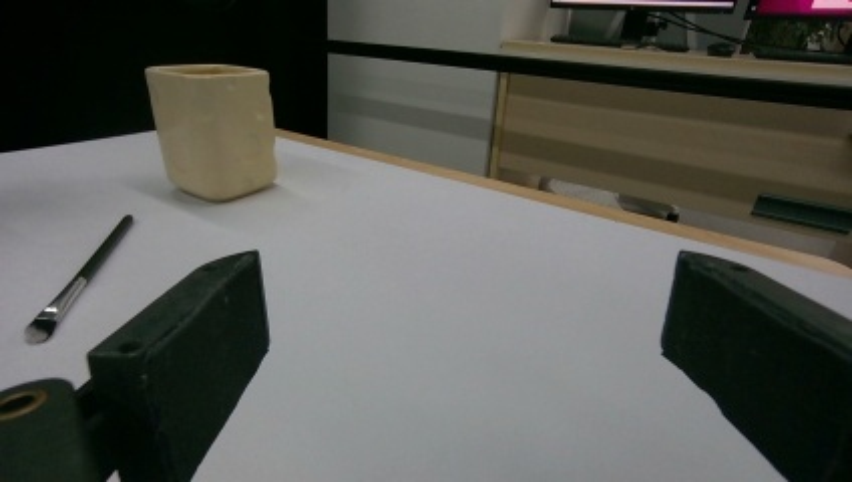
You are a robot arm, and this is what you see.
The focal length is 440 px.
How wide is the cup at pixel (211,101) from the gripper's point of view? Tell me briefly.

The cup at pixel (211,101) is roughly 9.6 centimetres across.

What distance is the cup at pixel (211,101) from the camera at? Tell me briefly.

From where the picture was taken, the cup at pixel (211,101) is about 35.4 centimetres away.

